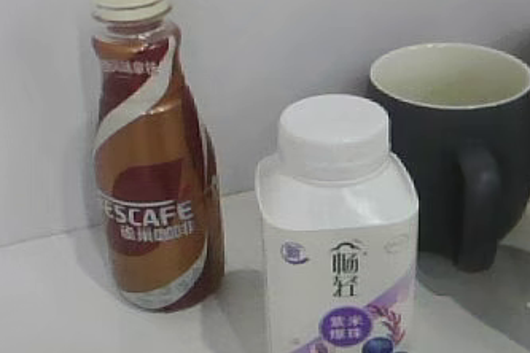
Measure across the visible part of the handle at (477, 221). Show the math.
Actual size ≈ 5.7 cm
Edges: (477, 271), (479, 144)
Size in pixels = √((479 - 477)² + (271 - 144)²) = 127 px
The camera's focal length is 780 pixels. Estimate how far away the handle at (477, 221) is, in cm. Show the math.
Distance = focal length × actual size / size in pixels = 780 × 5.7 / 127 = 35.0 cm
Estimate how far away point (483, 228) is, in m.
0.34
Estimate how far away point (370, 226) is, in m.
0.27
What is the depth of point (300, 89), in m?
0.45
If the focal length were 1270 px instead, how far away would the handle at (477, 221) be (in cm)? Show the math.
Distance = focal length × actual size / size in pixels = 1270 × 5.7 / 127 = 57.0 cm
